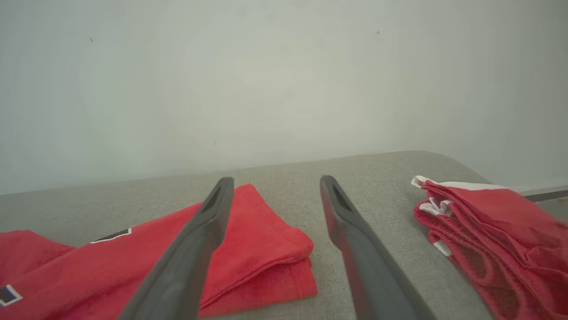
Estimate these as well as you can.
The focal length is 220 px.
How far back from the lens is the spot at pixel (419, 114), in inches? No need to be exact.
It's 21 in away.

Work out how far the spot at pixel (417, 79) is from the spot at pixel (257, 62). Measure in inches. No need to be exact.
approx 14 in

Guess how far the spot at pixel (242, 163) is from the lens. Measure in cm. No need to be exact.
57 cm.

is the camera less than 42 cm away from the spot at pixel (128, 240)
Yes.

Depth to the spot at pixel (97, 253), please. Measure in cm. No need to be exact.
It's 18 cm away.

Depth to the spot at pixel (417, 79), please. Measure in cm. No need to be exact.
About 49 cm from the camera.

